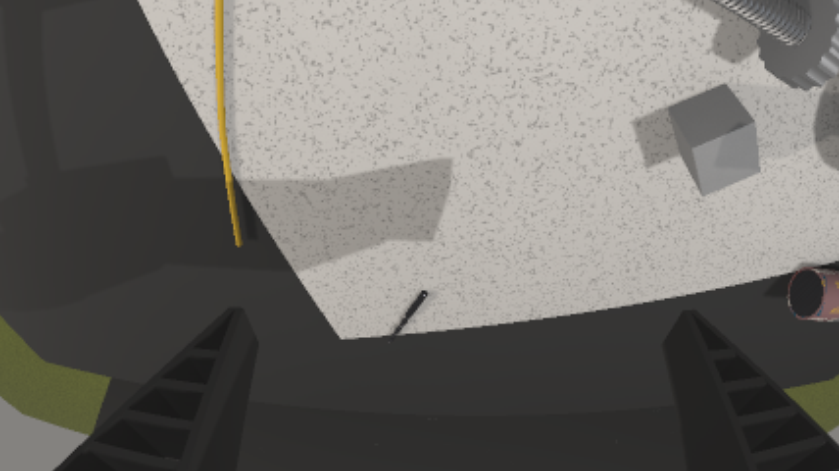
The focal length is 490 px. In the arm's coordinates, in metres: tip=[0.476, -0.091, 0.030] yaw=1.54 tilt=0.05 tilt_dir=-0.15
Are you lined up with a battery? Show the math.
Battery: pixel (828, 295)
Where the gripper would land: (458, 108)
Gap right in the image ~ 0.229 m
Gap up in the image ~ -0.092 m
Image right, in the arm's axes = (cos(yaw), sin(yaw)) = (cos(1.54), sin(1.54)) = (0.031, 1.000)
Image up, in the arm's axes = (-sin(yaw), cos(yaw)) = (-1.000, 0.031)
Move = gap right * image right + gap up * image up = 0.229 * (0.031, 1.000) + (-0.092) * (-1.000, 0.031) = (0.099, 0.226) m
Goal = tip + move = (0.476, -0.091) + (0.099, 0.226) = (0.575, 0.135) m
Distance to move = sqrt(0.099**2 + 0.226**2) = 0.247 m
Lined up (within 0.02 m)? 0.247 >= 0.02, so no
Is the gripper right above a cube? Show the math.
Cube: pixel (716, 138)
Where the gripper would land: (458, 108)
Gap right in the image ~ 0.091 m
Gap up in the image ~ 0.012 m (measured in the arm's xy plane; from this camera angle, the point appears below the landing spot)
Image right, in the arm's axes = (cos(yaw), sin(yaw)) = (cos(1.54), sin(1.54)) = (0.031, 1.000)
Image up, in the arm's axes = (-sin(yaw), cos(yaw)) = (-1.000, 0.031)
Move = gap right * image right + gap up * image up = 0.091 * (0.031, 1.000) + 0.012 * (-1.000, 0.031) = (-0.009, 0.091) m
Goal = tip + move = (0.476, -0.091) + (-0.009, 0.091) = (0.467, 0.000) m
Distance to move = sqrt((-0.009)**2 + 0.091**2) = 0.091 m
Lined up (within 0.02 m)? 0.091 >= 0.02, so no
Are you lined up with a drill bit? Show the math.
Drill bit: pixel (408, 314)
Where the gripper would land: (458, 108)
Gap right in the image ~ -0.021 m
Gap up in the image ~ -0.133 m
Image right, in the arm's axes = (cos(yaw), sin(yaw)) = (cos(1.54), sin(1.54)) = (0.031, 1.000)
Image up, in the arm's axes = (-sin(yaw), cos(yaw)) = (-1.000, 0.031)
Move = gap right * image right + gap up * image up = -0.021 * (0.031, 1.000) + (-0.133) * (-1.000, 0.031) = (0.132, -0.025) m
Goal = tip + move = (0.476, -0.091) + (0.132, -0.025) = (0.608, -0.116) m
Distance to move = sqrt(0.132**2 + (-0.025)**2) = 0.134 m
Lined up (within 0.02 m)? 0.134 >= 0.02, so no
